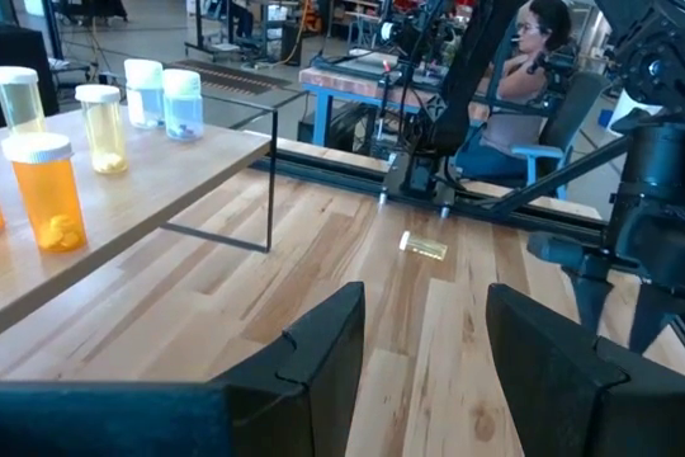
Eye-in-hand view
lateral move to align with the yellow bottle at (14, 80)	0.294 m left
the yellow bottle at (14, 80) camera depth	0.303 m
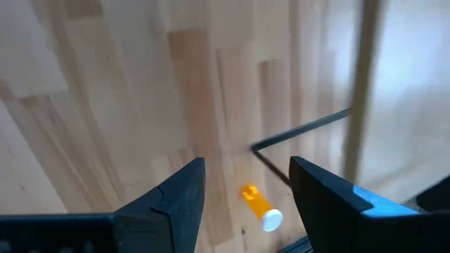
lateral move to align with the yellow bottle	0.034 m right
the yellow bottle camera depth	0.256 m
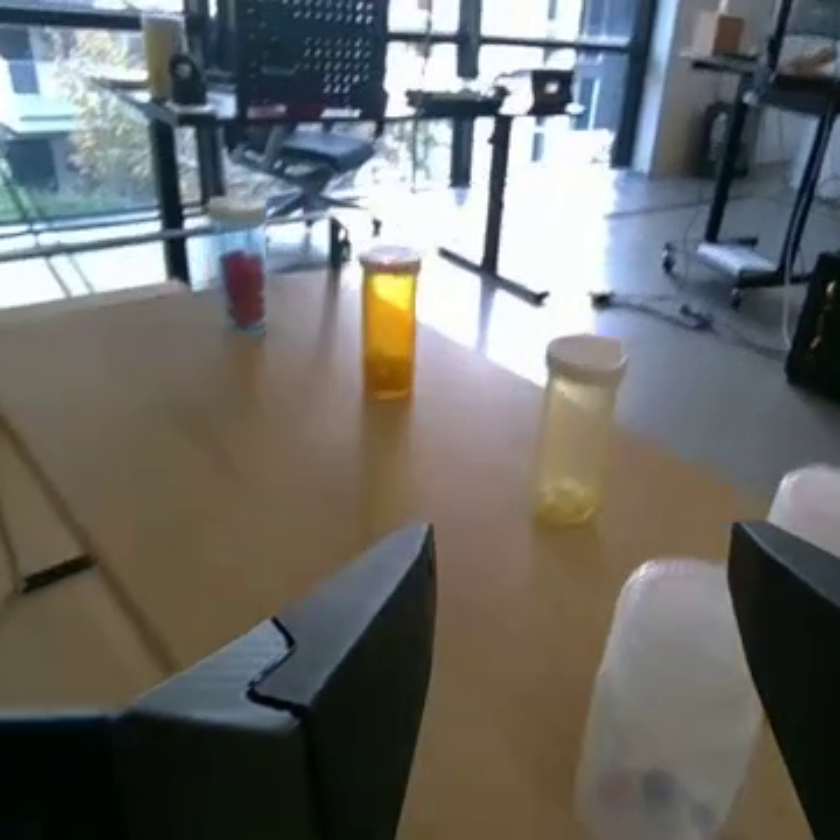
the white cap at (584, 358) camera depth	0.238 m
